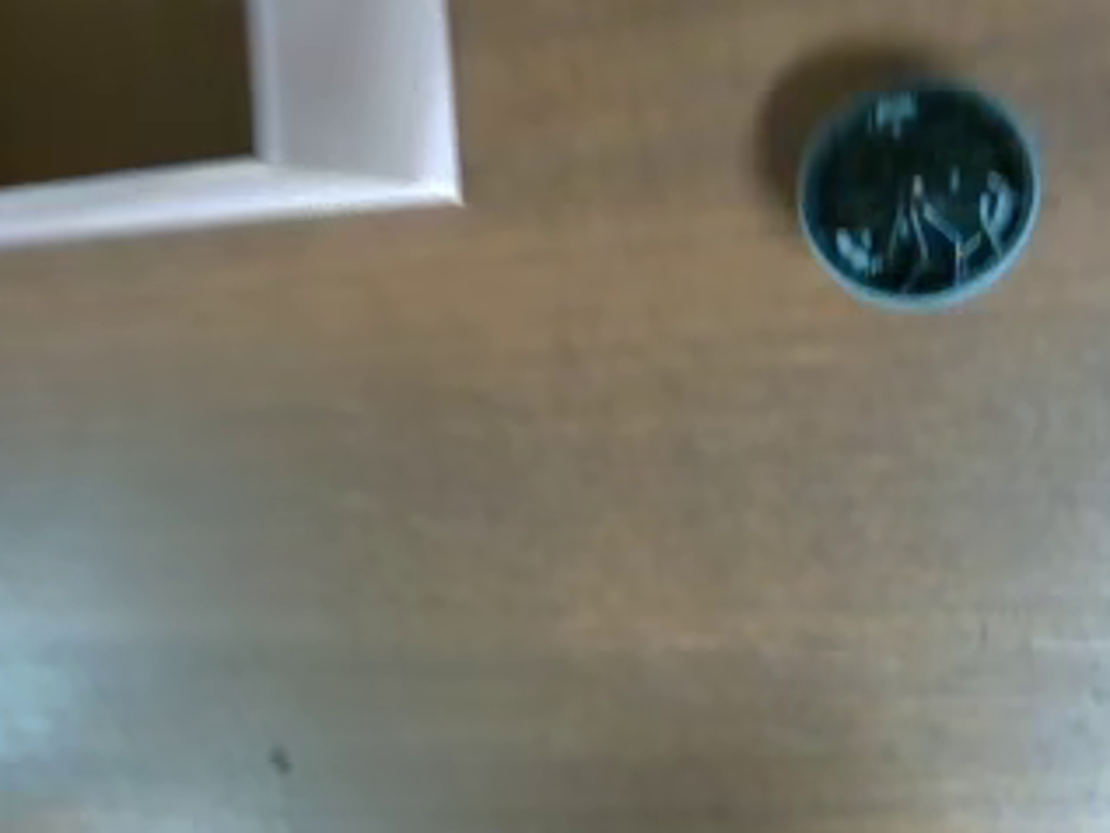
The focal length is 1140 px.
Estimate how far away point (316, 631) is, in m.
0.34
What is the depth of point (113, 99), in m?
0.34
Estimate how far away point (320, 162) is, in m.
0.23
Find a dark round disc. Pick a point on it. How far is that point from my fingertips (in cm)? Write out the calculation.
Where the fingertips would meet: pixel (516, 799), depth: about 9.5 cm
Dark round disc: pixel (919, 197), depth: about 25.8 cm
Ahead = object depth - fingertip depth = 25.8 - 9.5 = 16.3 cm
Right of the fingertips: about 9.1 cm
Down from the fingertips: about -7.7 cm
Straight-line distance = sqrt(ahead^2 + right^2 + down^2) = sqrt(16.3^2 + 9.1^2 + (-7.7)^2) = 20.2 cm
